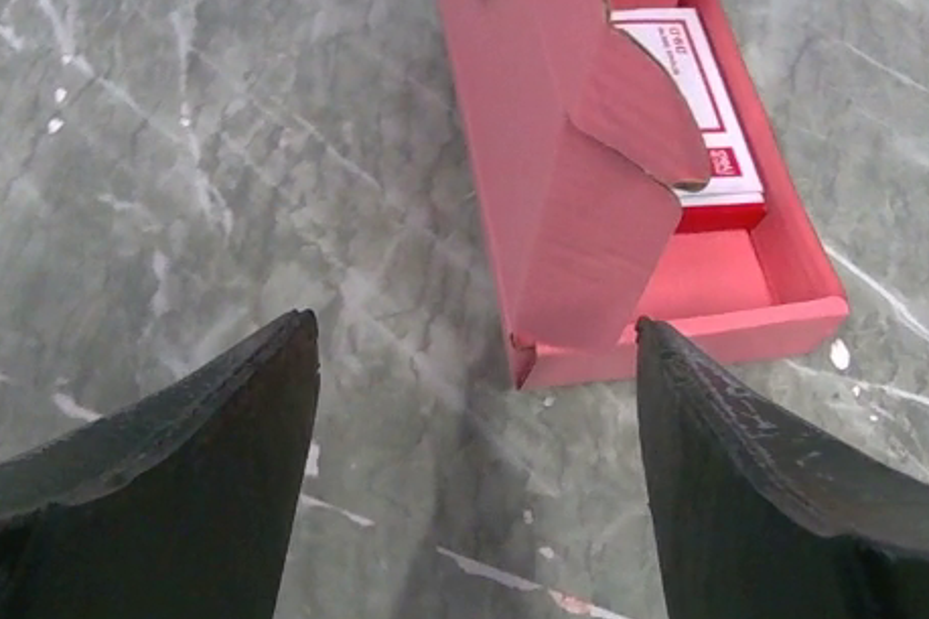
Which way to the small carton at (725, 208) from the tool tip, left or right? right
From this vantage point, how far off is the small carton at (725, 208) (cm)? 23.6
